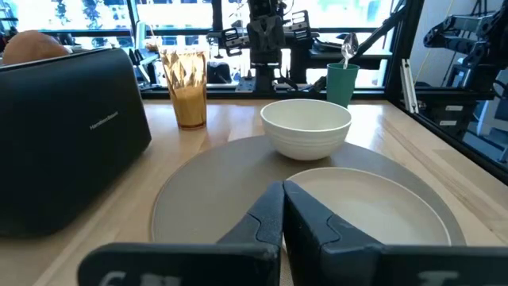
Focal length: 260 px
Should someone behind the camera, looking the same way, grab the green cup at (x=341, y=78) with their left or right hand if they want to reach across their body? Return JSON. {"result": "left"}
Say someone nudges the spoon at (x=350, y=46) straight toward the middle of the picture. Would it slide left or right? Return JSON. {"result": "left"}
